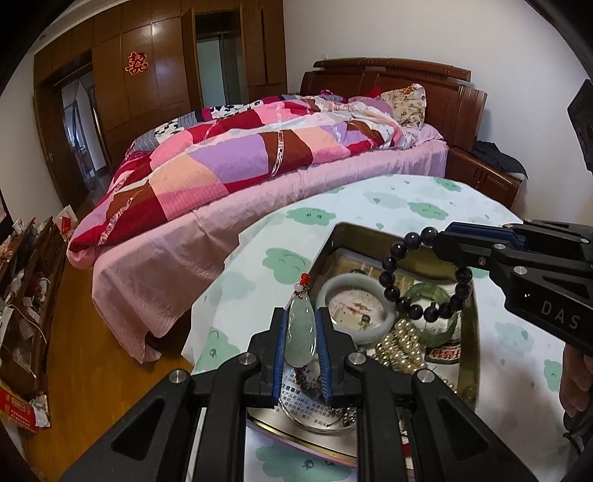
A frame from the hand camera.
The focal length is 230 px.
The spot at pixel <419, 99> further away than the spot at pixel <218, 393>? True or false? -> True.
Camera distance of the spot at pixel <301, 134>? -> Roughly 824mm.
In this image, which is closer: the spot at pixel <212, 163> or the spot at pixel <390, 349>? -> The spot at pixel <390, 349>.
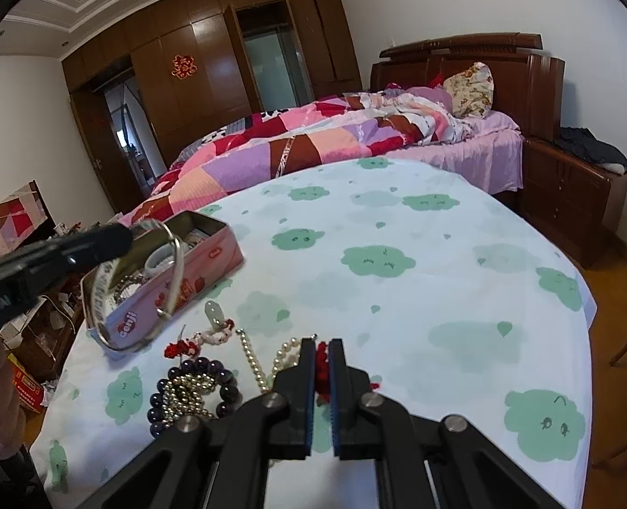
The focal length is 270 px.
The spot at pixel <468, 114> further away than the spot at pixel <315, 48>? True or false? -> False.
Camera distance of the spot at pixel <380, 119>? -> Roughly 1078mm.
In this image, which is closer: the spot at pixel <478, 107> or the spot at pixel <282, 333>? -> The spot at pixel <282, 333>.
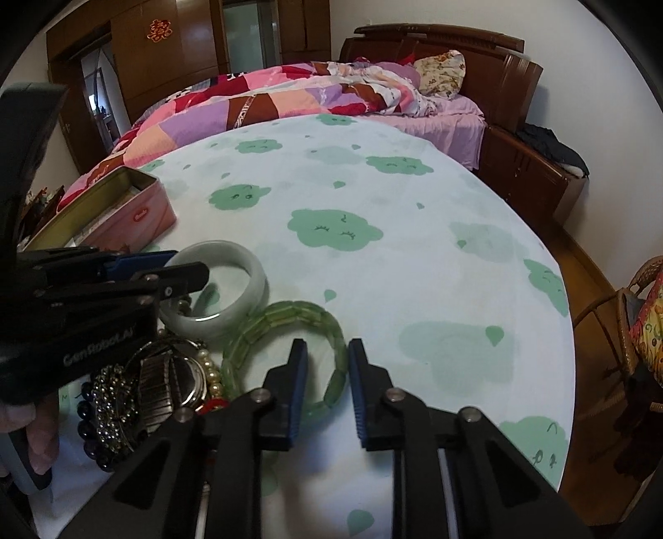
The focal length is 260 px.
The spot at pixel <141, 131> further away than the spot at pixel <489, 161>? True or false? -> False.
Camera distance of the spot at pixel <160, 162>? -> Roughly 308mm.
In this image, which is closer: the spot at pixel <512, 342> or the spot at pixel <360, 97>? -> The spot at pixel <512, 342>.
